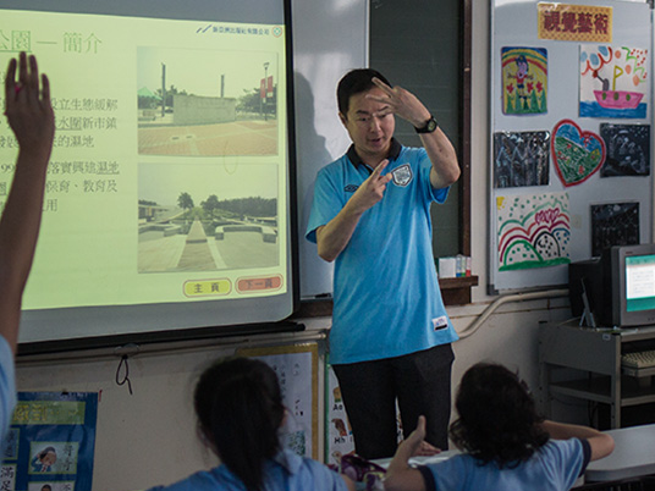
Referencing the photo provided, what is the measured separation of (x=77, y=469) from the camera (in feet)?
15.0

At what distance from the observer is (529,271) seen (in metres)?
5.65

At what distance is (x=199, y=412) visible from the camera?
2.41m

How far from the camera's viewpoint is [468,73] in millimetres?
5363

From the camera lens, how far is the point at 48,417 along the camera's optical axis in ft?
14.9

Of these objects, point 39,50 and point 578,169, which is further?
point 578,169

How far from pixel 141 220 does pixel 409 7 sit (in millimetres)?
1443

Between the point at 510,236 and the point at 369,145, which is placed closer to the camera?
the point at 369,145

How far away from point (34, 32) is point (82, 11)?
0.60 feet

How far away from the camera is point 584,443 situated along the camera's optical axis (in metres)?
2.80

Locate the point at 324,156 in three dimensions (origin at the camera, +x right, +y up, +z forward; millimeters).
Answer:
(-10, 339, 4986)

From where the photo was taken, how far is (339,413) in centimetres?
512

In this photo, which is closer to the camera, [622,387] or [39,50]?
[39,50]

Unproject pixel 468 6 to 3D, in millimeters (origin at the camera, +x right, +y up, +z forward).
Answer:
(585, 985, 5352)

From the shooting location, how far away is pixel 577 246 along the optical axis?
580 centimetres

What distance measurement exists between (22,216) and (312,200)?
9.73 ft

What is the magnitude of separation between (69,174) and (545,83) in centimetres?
220

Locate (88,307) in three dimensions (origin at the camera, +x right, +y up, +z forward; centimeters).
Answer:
(-83, -22, 456)

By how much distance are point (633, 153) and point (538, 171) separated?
1.98 ft

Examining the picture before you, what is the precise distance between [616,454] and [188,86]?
2.22m

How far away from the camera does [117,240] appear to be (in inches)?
181
